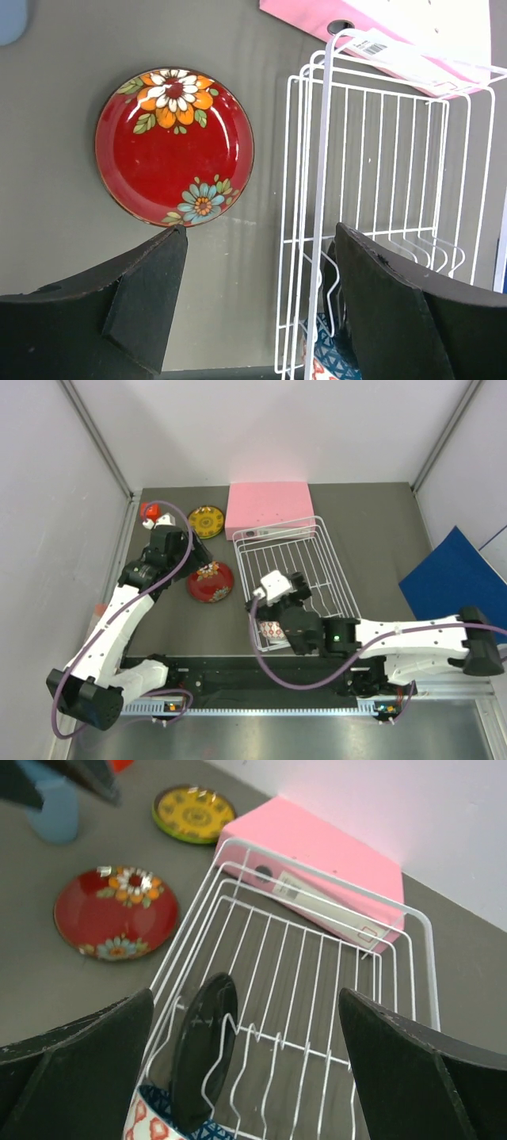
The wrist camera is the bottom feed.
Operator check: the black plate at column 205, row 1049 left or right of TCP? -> Left
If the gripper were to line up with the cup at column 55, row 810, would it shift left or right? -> Left
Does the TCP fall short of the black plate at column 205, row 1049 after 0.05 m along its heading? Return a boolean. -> False
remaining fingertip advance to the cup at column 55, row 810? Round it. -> 0.34 m
